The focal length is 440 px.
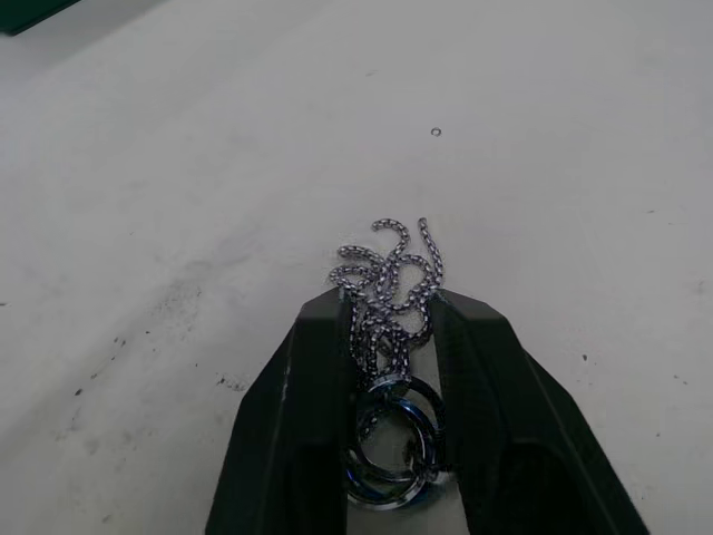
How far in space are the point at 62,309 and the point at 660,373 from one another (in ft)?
0.46

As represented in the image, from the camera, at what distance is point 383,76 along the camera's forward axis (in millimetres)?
145

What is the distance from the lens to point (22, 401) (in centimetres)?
9.3

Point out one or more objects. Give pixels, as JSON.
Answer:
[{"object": "chain", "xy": [388, 288]}]

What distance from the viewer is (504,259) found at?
112 millimetres

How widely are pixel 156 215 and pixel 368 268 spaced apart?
59 mm

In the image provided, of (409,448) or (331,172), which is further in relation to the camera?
(331,172)

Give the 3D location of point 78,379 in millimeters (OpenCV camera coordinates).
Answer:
(-62, 26, 95)

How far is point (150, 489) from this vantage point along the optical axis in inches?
3.34

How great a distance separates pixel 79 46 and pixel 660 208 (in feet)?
0.66

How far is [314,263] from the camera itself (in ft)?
0.37

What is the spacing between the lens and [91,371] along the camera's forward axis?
0.10 metres

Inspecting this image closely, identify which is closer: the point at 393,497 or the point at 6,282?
the point at 393,497

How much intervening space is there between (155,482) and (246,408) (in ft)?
0.12

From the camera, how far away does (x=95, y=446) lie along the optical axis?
0.291 feet

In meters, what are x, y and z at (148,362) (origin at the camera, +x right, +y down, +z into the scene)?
(-0.047, 0.022, 0.098)

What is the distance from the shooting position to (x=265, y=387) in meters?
0.07

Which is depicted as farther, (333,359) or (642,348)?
(642,348)
